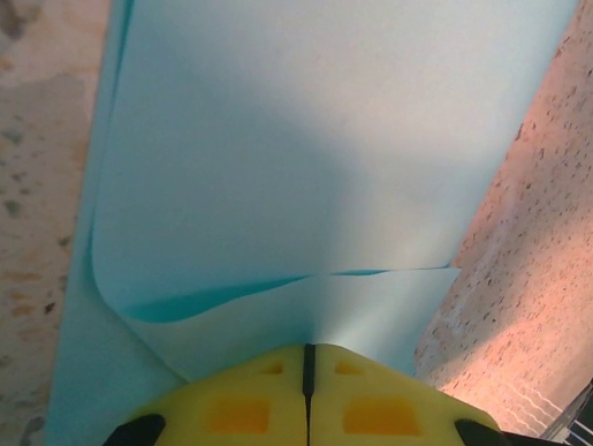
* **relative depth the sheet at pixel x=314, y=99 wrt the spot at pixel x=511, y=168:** -56 millimeters
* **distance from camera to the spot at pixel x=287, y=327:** 89 millimeters
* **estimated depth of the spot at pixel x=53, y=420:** 62 millimeters
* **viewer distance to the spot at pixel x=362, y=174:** 81 millimeters
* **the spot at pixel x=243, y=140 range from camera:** 61 millimeters
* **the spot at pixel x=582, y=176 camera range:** 166 millimeters
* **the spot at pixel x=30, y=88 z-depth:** 43 millimeters
